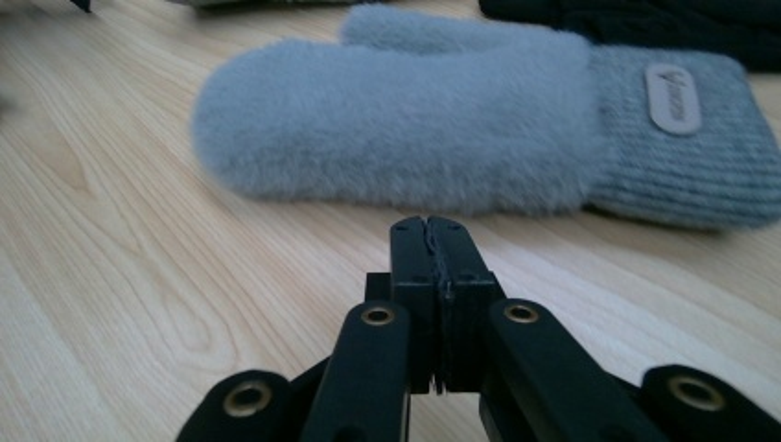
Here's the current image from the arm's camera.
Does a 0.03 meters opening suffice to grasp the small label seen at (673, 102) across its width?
yes
